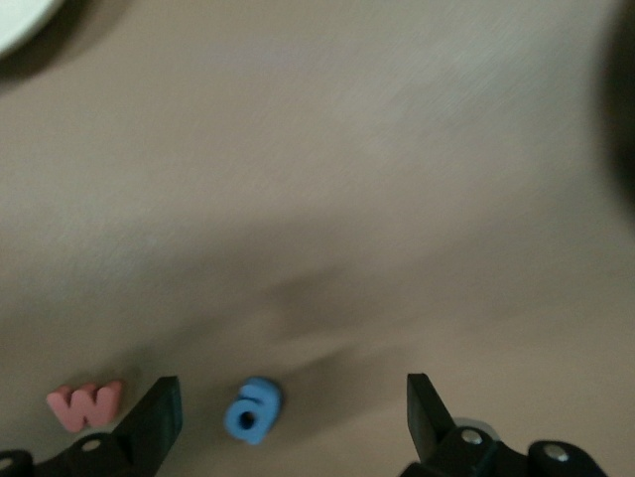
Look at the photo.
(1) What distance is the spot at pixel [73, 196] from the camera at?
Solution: ~0.19 metres
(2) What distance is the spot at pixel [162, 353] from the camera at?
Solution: ~0.21 metres
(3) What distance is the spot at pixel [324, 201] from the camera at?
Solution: ~0.20 metres
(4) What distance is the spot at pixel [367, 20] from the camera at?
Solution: ~0.18 metres
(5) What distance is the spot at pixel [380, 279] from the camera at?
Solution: ~0.20 metres
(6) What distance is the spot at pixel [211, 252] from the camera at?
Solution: ~0.20 metres
